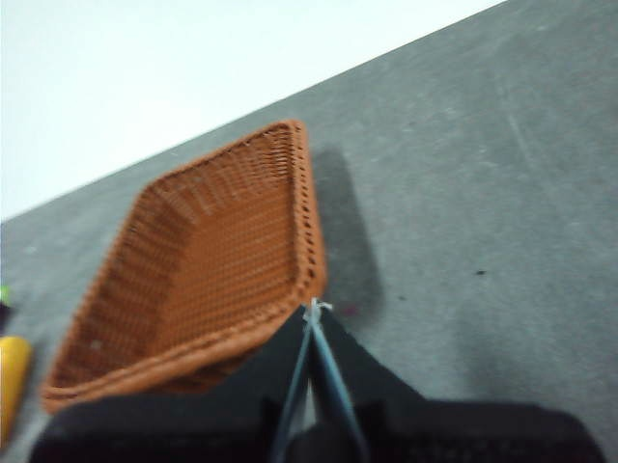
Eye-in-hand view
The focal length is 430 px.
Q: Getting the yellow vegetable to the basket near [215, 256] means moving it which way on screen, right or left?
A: right
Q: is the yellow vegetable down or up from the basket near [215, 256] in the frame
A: down
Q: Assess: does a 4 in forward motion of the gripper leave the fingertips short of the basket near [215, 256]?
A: yes
